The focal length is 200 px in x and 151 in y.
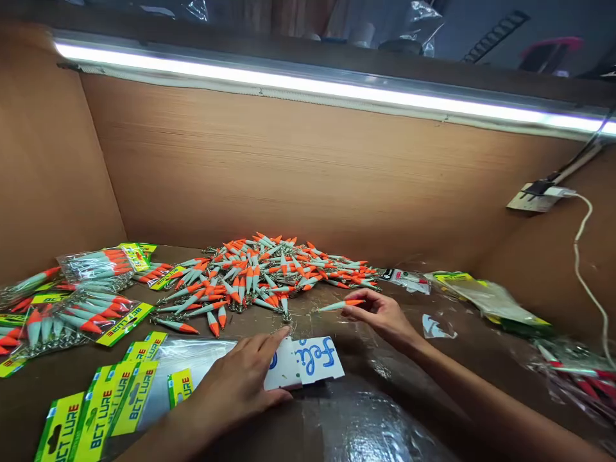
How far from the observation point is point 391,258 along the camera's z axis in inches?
28.11

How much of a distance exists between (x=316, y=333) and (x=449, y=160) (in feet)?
2.01

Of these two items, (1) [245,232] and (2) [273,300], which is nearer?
(2) [273,300]

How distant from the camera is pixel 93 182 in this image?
0.42m

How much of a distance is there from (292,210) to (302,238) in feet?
0.43

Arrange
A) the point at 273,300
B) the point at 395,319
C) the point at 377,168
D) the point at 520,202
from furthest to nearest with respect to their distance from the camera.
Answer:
the point at 520,202 > the point at 377,168 > the point at 273,300 > the point at 395,319

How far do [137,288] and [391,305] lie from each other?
1.777ft

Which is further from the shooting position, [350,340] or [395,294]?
[395,294]

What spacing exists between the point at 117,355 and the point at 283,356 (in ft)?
0.89

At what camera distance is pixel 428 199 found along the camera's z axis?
59.3cm

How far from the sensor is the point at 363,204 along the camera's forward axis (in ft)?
1.96

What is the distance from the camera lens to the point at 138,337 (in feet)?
1.09

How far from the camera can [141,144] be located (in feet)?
1.58

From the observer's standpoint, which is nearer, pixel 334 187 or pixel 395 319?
pixel 395 319

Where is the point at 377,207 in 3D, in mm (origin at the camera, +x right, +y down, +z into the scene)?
(194, -90, 603)

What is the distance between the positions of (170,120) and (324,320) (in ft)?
2.41

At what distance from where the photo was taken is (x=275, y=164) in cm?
51.7

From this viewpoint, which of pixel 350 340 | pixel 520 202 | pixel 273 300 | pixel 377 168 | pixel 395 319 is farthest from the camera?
pixel 520 202

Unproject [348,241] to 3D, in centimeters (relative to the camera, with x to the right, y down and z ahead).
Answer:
(12.7, 4.2, 67.5)

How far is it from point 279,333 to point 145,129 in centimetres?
68.7

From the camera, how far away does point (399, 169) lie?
0.54 meters

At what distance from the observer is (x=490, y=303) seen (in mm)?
606

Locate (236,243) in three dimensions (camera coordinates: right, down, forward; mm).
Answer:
(-219, 52, 596)
